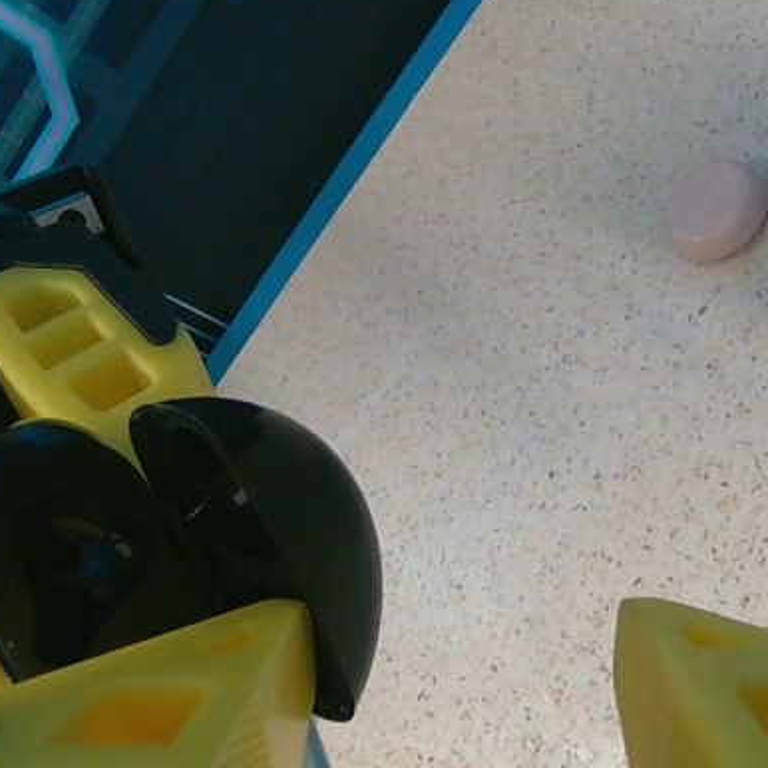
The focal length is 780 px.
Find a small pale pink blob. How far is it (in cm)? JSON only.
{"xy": [717, 209], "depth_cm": 35.0}
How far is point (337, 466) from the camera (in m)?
0.097
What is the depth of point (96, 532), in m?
0.090
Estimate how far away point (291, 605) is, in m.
0.087
